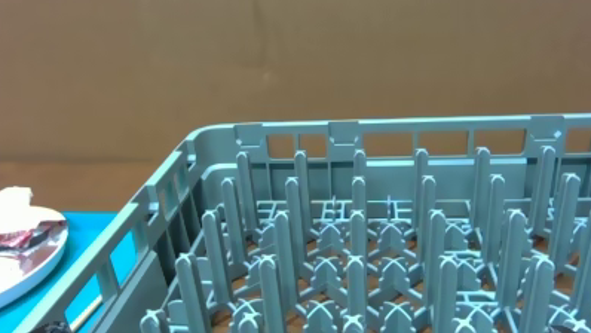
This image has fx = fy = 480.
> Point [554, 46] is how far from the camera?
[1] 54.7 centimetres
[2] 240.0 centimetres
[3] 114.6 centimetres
1
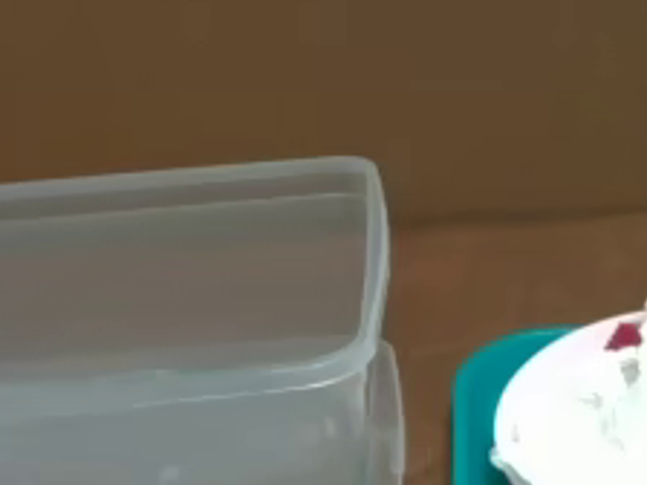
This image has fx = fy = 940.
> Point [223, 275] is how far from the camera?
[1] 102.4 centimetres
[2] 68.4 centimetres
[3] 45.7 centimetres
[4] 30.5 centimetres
3
